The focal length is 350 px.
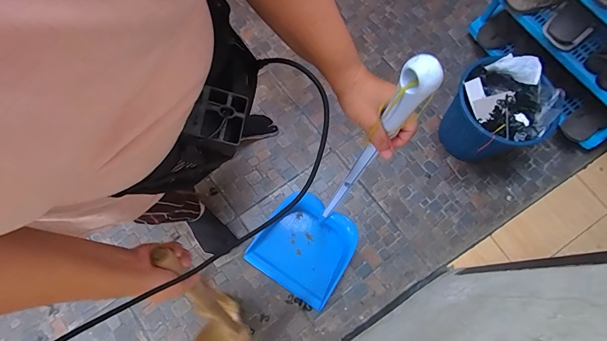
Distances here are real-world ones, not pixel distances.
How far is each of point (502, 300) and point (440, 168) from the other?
0.672 meters

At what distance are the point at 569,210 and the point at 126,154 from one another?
4.402 feet

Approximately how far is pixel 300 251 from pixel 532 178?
2.760 ft

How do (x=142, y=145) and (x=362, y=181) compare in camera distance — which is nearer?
(x=142, y=145)

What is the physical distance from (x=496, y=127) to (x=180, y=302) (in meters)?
1.041

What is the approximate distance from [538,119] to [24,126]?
1.207 meters

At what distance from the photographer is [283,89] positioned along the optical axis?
1.261m

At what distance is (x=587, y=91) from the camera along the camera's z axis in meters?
1.106

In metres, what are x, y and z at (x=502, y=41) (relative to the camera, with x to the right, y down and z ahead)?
(0.718, -0.465, 1.259)

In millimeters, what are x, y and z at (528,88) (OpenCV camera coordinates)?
(682, -249, 1057)

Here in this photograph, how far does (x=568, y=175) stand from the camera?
3.968ft

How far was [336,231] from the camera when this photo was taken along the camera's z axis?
1.081m

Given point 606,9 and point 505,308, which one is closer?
point 505,308

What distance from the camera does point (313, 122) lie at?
4.059 ft

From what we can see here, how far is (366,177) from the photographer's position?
3.879 feet

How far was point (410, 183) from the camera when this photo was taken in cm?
119.0

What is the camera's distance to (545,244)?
3.539 feet

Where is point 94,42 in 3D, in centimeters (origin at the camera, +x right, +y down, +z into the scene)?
(-11.1, -6.8, 18.5)

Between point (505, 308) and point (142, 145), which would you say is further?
point (505, 308)

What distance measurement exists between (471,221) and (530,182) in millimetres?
268

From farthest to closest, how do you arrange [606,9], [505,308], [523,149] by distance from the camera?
1. [523,149]
2. [606,9]
3. [505,308]

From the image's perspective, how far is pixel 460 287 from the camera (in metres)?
0.777

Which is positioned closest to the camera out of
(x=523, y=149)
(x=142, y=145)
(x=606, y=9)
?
(x=142, y=145)
